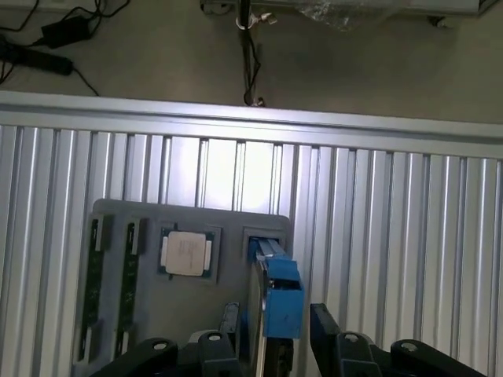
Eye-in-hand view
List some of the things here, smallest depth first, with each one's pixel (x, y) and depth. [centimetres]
- gray plastic tray: [174, 308]; 31.4 cm
- black power adapter: [75, 29]; 116.8 cm

